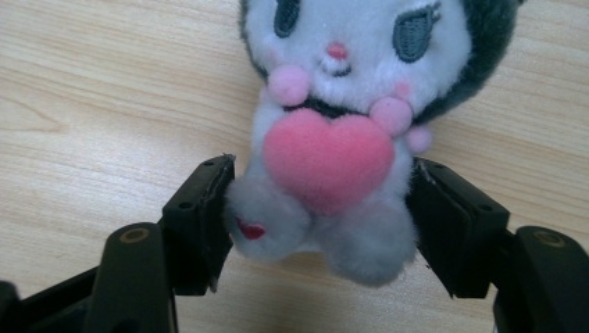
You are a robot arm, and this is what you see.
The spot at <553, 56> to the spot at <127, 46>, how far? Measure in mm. around 163 millimetres
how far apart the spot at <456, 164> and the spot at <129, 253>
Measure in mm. around 117 millimetres
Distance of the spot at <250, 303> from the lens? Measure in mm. around 128 millimetres
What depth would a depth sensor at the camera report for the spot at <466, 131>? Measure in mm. around 119 millimetres
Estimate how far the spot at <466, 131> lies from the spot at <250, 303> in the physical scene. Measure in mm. around 113 millimetres
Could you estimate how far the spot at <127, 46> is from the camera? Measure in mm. around 114 millimetres
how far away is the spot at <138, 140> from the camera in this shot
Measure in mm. around 118 millimetres
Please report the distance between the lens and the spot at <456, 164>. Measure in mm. around 121 millimetres
